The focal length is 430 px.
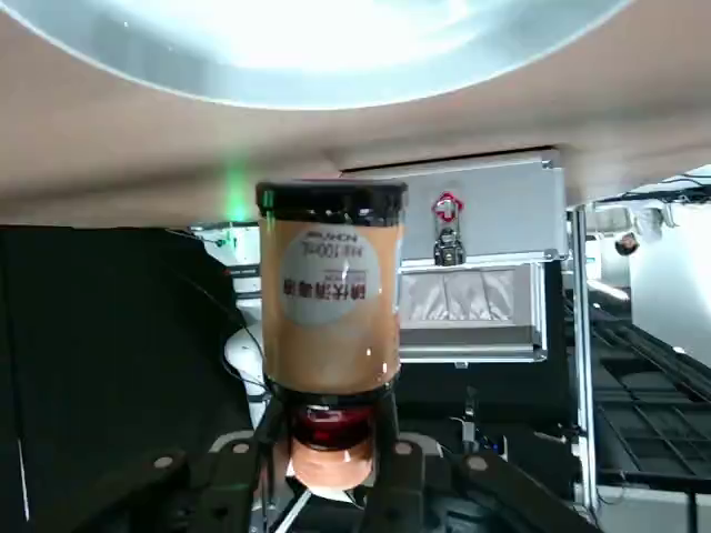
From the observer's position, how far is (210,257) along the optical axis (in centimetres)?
124.7

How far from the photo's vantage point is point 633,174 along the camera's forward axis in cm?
75.5

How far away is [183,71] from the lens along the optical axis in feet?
0.584

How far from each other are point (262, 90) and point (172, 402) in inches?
41.78

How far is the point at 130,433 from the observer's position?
969 mm

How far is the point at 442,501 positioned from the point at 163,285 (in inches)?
44.07

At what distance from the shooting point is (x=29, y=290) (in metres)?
0.803

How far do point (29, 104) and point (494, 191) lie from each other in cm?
40.2

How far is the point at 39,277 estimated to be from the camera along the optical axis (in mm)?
822

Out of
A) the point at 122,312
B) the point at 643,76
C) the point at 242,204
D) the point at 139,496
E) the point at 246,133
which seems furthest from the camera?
the point at 122,312

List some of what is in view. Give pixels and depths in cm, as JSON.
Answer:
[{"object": "iodophor", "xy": [333, 300], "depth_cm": 11.0}]

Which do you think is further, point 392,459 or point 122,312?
point 122,312

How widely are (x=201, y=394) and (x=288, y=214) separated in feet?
3.902

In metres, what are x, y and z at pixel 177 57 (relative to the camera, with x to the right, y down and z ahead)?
(-0.073, -0.087, 0.172)

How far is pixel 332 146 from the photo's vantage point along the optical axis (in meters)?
0.387

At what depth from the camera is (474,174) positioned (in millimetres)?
469

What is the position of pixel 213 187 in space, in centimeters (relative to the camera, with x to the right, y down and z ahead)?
(-18.5, -11.1, 55.5)

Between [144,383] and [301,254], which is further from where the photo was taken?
[144,383]
